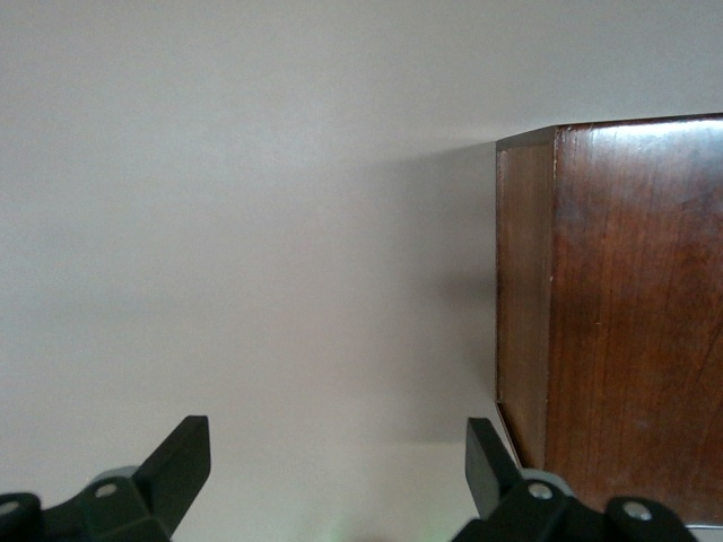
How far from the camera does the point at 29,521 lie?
95mm

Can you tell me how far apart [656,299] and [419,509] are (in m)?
0.48

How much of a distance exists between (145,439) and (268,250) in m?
0.36

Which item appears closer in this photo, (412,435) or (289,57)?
(289,57)

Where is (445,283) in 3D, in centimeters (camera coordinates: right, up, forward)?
(10.3, -1.0, 56.1)

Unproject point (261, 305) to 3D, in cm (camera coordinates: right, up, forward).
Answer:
(-13.9, -4.0, 59.0)

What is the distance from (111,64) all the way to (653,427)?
69.2cm

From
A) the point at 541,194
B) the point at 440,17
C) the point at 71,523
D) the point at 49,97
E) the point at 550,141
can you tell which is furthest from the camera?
the point at 49,97

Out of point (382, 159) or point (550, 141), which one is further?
point (382, 159)

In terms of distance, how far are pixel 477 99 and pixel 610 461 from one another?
15.53 inches

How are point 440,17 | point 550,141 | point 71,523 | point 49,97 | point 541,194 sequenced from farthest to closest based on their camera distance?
point 49,97, point 440,17, point 541,194, point 550,141, point 71,523

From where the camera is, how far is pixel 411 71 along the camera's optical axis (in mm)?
504

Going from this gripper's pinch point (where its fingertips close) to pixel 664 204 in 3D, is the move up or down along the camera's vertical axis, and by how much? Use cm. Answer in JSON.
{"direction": "up", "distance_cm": 11.4}

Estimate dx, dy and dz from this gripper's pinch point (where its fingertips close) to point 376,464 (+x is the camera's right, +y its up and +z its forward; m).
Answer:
(0.027, -0.212, 0.470)

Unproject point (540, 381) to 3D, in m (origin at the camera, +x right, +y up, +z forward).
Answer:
(0.151, -0.091, 0.376)

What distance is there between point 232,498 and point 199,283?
1.125 feet

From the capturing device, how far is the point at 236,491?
667 mm

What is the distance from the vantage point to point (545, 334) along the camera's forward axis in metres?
0.36

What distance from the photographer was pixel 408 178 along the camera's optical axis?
534 mm

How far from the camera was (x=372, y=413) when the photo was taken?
0.61m

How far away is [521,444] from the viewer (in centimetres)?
46.6

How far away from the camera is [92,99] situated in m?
0.54

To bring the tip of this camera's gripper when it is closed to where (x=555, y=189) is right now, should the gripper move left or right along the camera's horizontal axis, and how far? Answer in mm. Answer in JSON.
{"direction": "right", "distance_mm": 150}

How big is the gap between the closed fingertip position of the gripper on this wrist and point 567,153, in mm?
264

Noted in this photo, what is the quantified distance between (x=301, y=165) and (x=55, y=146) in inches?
12.71

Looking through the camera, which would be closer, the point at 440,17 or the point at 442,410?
the point at 440,17

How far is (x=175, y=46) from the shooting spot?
519mm
